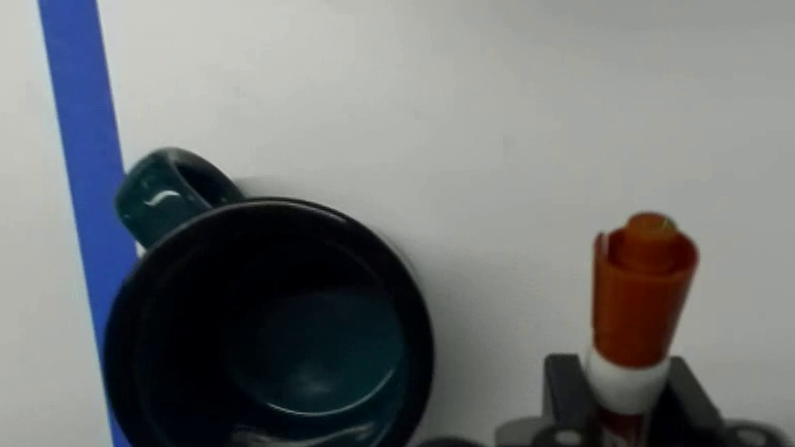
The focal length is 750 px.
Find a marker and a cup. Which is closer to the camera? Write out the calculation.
Marker: at (646, 255), depth ≈ 13.8 cm
Cup: at (270, 333), depth ≈ 32.0 cm
Compare the depths: 13.8 < 32.0
Closer to the camera: marker
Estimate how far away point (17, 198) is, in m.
0.32
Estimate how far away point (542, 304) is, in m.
0.34
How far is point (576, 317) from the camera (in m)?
0.34
